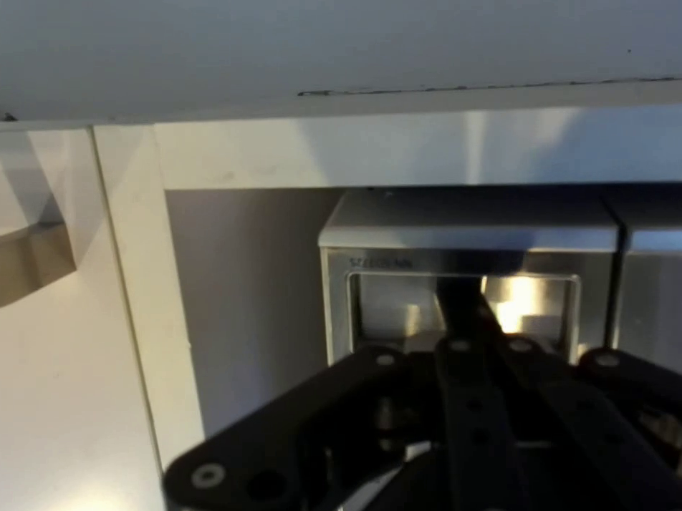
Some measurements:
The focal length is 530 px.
which farther the spot at pixel (636, 483) vs the spot at pixel (322, 382) - The spot at pixel (322, 382).
farthest of the spot at pixel (261, 466) and the spot at pixel (425, 250) - The spot at pixel (425, 250).
distance the spot at pixel (680, 303) to the spot at pixel (261, 466) - 4.7 inches.
distance camera to the spot at pixel (152, 26) - 20.9 inches.
viewer distance to the spot at pixel (475, 278) - 6.2 inches.
range the spot at pixel (322, 382) to the spot at pixel (425, 250) - 2.4 inches.
estimated 3D distance, the spot at pixel (636, 483) to the spot at pixel (152, 26) - 22.6 inches.
